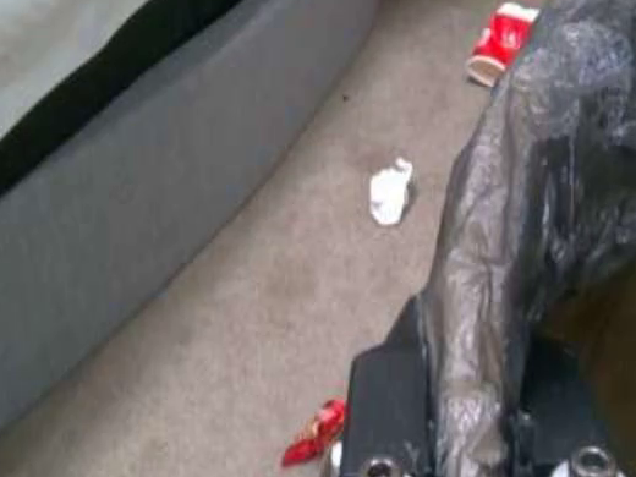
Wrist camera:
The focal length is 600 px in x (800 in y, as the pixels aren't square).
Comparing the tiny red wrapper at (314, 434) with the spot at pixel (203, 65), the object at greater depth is the spot at pixel (203, 65).
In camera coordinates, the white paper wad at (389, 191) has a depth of 79.2 centimeters.
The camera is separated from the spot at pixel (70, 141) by 61.7 centimeters.
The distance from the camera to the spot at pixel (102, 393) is 67.1 centimeters.
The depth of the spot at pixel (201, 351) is 69.3 centimeters.
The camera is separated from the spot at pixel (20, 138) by 56.1 centimeters.
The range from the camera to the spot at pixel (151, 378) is 67.6 centimeters.
